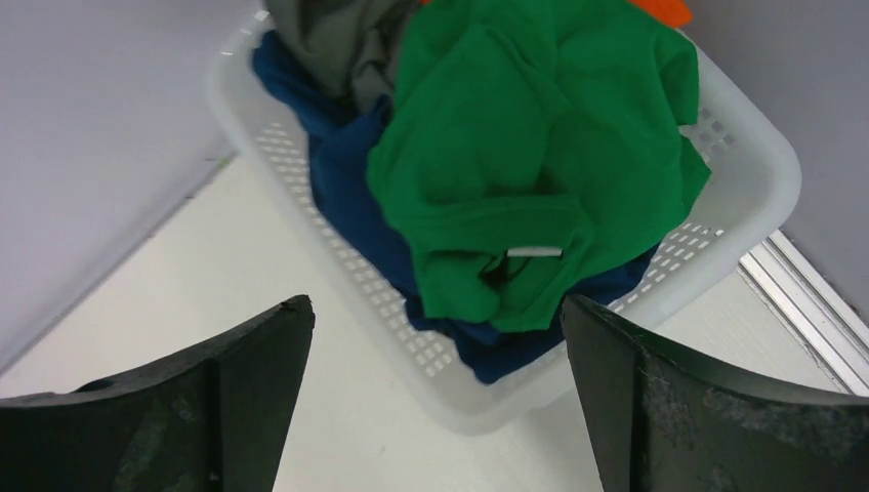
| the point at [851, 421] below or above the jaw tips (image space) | Below. |
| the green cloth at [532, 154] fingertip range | 5.2 in. |
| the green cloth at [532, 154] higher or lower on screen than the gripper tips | Higher. |
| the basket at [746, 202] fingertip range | 8.5 in. |
